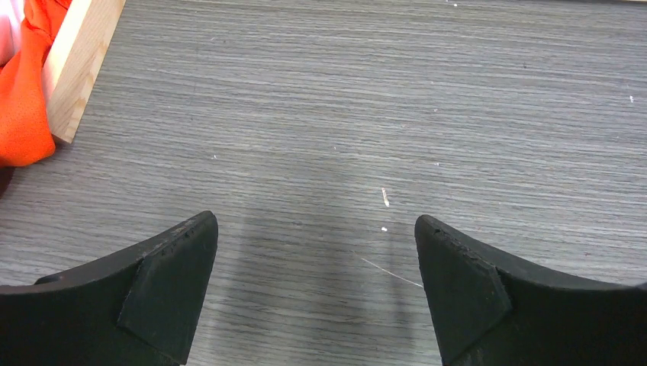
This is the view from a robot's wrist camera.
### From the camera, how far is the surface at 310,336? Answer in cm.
16.1cm

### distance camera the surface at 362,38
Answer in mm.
217mm

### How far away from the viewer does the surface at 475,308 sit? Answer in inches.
3.4in

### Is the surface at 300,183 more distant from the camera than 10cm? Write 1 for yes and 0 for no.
1

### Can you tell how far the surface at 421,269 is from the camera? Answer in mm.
134mm

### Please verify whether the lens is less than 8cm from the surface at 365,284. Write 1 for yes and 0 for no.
0

